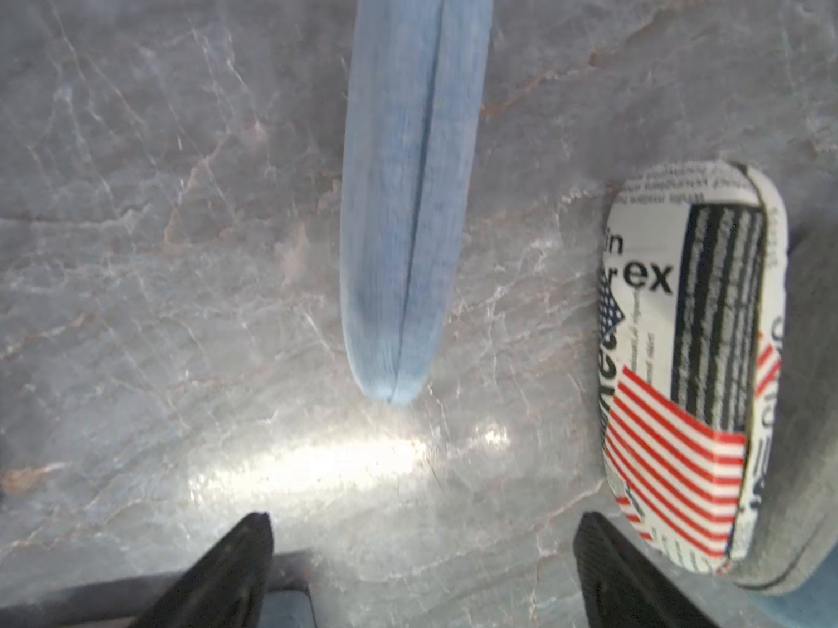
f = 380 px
fingertip offset to the blue case at (x=412, y=202) - 0 cm left; 7 cm up; 5 cm forward
fingertip offset to the flag-printed case at (x=693, y=358) - 10 cm right; 2 cm up; 6 cm forward
